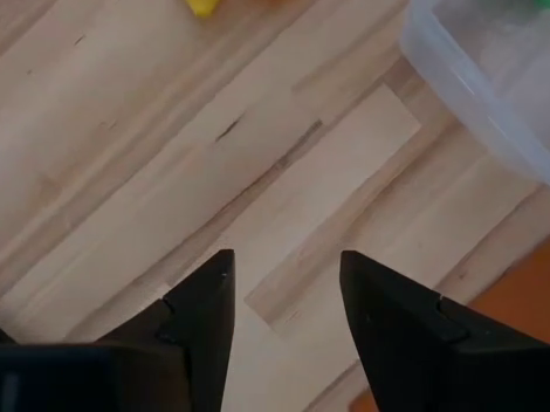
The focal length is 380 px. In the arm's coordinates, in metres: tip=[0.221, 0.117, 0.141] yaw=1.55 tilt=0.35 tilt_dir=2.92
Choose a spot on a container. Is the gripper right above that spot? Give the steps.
Container: at (522, 62)
Spot straight below the gripper: (255, 231)
Gap right in the picture ≈ 0.191 m
Gap up in the picture ≈ 0.120 m
Picture right, in the arm's axes = (cos(yaw), sin(yaw)) = (cos(1.55), sin(1.55)) = (0.021, 1.000)
Picture up, in the arm's axes = (-sin(yaw), cos(yaw)) = (-1.000, 0.021)
Move = gap right · picture right + gap up · picture up = 0.191 · (0.021, 1.000) + 0.120 · (-1.000, 0.021) = (-0.116, 0.194) m
Goal = tip + move = (0.221, 0.117) + (-0.116, 0.194) = (0.105, 0.311) m
Distance to move = √((-0.116)² + 0.194²) = 0.226 m
Lined up (within 0.02 m)? 0.226 ≥ 0.02, so no
